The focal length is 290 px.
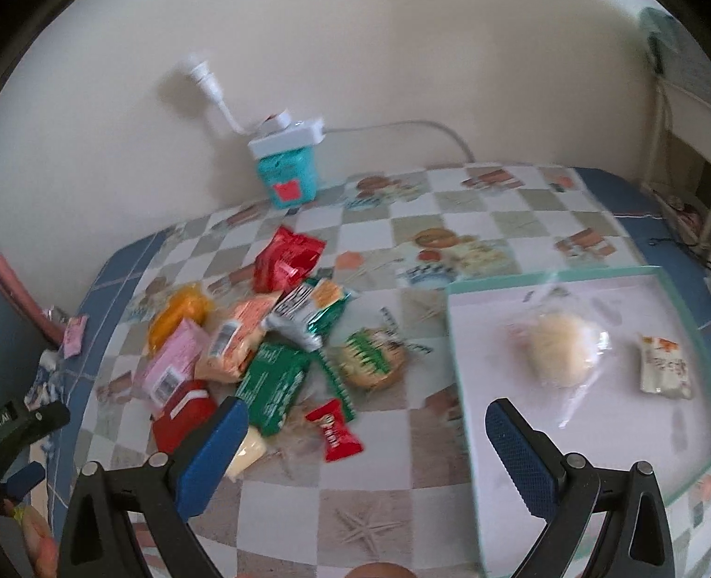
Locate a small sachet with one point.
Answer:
[665,373]

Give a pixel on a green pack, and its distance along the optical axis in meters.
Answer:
(274,392), 0.202 meters

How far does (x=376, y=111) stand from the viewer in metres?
0.389

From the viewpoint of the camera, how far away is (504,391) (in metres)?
0.186

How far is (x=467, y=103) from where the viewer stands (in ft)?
1.205

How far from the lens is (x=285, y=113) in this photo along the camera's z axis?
36.1 centimetres

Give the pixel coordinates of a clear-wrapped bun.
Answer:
(560,355)

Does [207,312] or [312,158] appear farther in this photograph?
[312,158]

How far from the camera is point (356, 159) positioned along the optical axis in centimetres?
45.2

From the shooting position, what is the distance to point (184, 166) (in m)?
0.442

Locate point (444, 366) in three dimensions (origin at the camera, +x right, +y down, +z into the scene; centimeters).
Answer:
(7.1, 6.1, 21.4)

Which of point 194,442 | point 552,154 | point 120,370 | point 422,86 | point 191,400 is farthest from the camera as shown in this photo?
point 552,154

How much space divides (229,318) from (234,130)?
1.053 feet

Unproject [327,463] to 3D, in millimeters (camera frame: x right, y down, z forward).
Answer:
(-22, 126, 180)

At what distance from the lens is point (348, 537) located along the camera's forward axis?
0.453ft

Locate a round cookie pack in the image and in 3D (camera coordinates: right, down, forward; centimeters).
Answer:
[374, 359], at (1.4, 5.3, 20.9)

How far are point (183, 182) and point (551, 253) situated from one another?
0.619 meters

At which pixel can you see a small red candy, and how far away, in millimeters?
[334,429], 183 millimeters

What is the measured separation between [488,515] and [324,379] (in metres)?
0.167

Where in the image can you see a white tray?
[484,483]

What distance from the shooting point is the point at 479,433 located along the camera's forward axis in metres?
0.170

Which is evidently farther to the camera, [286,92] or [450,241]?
[286,92]

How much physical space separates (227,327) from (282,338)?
0.052 meters
